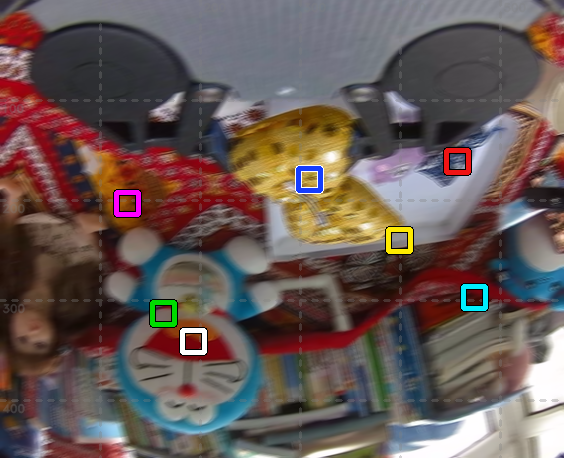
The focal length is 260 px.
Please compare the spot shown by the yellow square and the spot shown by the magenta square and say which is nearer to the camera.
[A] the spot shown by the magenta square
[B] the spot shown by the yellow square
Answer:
[A]
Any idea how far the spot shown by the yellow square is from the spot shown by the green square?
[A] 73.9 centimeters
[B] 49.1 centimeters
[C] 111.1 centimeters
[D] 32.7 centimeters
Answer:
[D]
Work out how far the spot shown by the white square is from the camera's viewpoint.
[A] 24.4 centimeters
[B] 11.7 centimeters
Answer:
[A]
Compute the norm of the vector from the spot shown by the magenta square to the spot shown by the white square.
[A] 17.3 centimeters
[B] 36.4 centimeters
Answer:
[A]
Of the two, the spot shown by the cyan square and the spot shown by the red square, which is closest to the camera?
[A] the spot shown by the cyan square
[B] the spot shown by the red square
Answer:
[B]
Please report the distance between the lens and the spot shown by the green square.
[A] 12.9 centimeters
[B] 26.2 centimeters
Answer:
[B]
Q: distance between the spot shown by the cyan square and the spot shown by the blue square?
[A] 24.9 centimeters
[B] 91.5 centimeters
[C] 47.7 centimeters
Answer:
[C]
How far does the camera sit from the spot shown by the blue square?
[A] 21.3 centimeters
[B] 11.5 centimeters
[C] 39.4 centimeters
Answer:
[B]
